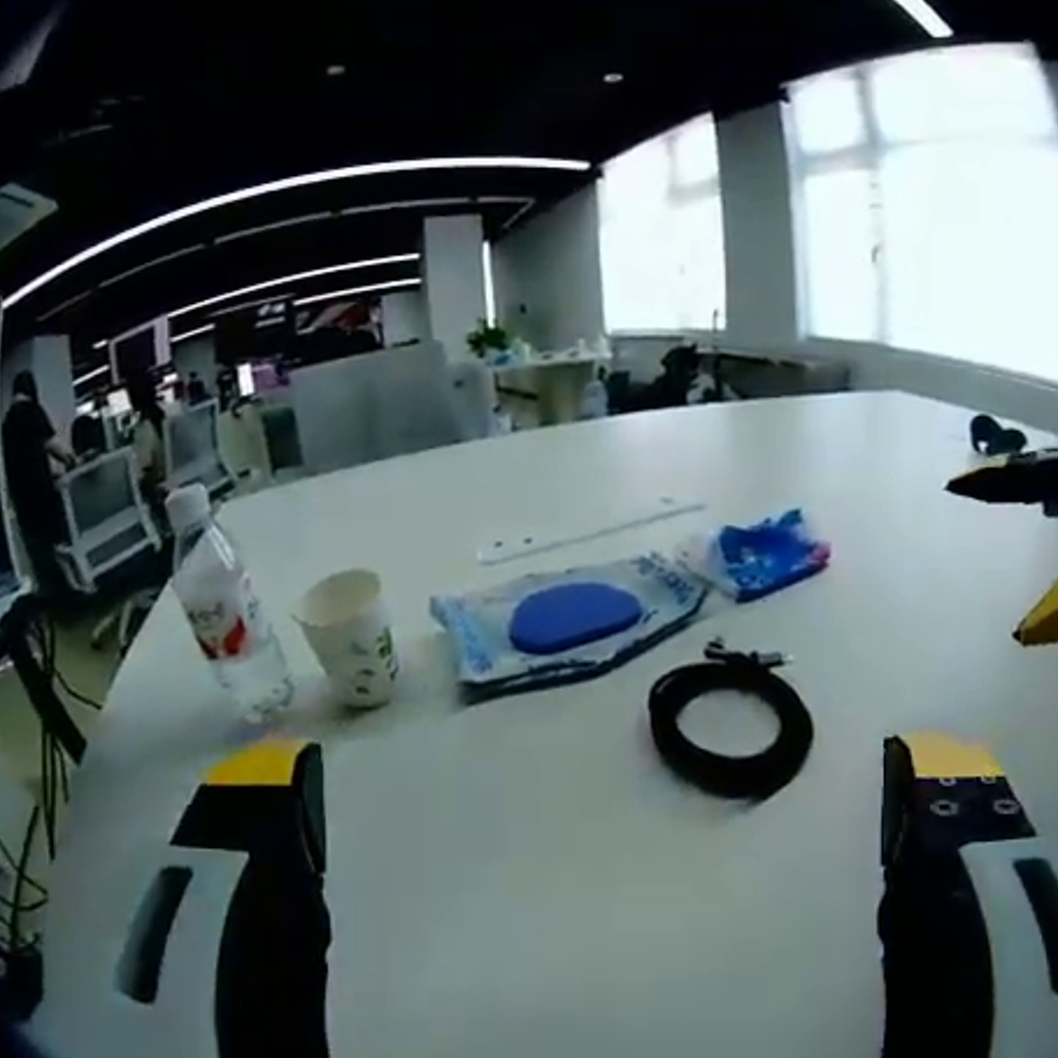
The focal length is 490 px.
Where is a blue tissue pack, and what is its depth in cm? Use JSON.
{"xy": [547, 628], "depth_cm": 37.6}
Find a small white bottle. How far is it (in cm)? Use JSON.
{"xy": [210, 582], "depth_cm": 25.2}
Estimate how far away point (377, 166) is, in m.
2.797
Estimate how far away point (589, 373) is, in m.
3.522
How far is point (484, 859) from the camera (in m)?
0.210
